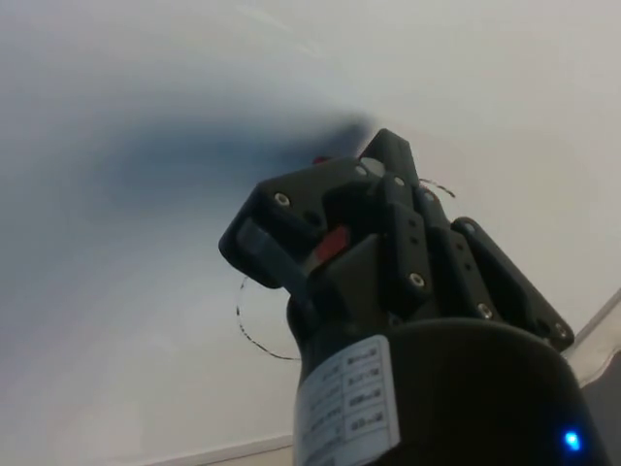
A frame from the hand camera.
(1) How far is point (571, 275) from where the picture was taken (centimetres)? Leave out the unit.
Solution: 44.8
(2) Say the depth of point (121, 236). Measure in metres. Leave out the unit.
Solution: 0.264
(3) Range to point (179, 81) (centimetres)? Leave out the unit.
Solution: 22.1
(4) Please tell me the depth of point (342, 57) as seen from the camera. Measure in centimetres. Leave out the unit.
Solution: 23.9
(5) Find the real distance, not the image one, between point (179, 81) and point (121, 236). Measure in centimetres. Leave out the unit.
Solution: 8.0
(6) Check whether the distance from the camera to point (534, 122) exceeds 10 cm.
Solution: yes
